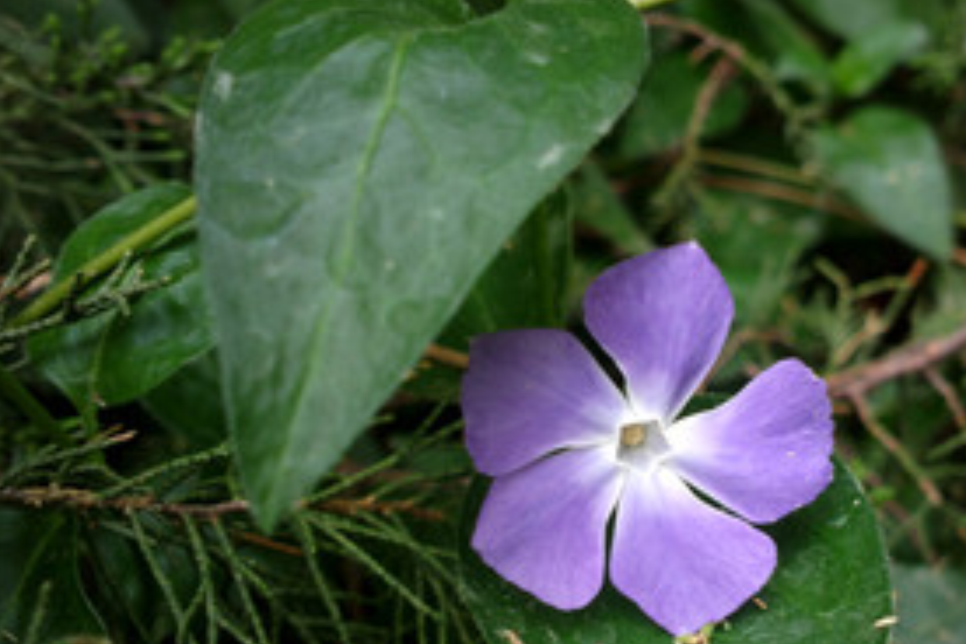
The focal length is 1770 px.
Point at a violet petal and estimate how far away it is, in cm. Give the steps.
Location: (659, 323)
Endpoints: (656, 414), (666, 250)
Size in the image = √((666 - 656)² + (414 - 250)²) = 164 px
Actual size ≈ 1.9 cm
Distance from the camera = focal length × actual size / size in the image = 1770 × 1.9 / 164 = 20.5 cm
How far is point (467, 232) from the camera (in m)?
0.17
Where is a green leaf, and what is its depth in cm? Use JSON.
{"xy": [379, 183], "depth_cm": 16.9}
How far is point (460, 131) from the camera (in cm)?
17.3
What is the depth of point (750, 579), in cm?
19.9
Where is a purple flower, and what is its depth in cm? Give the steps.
Location: (638, 449)
Endpoints: (463, 404), (817, 495)
Size in the image = √((817 - 463)² + (495 - 404)²) = 366 px
Actual size ≈ 4.3 cm
Distance from the camera = focal length × actual size / size in the image = 1770 × 4.3 / 366 = 20.8 cm
